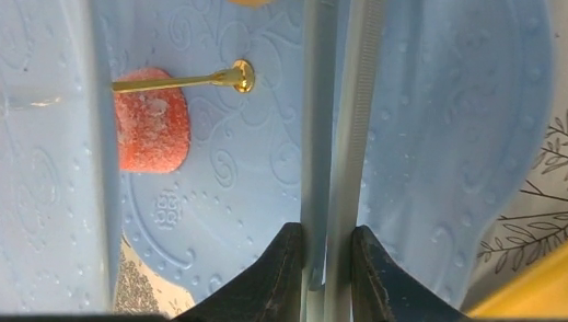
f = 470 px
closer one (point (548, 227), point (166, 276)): point (548, 227)
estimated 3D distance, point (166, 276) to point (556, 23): 9.0 inches
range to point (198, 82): 8.1 inches
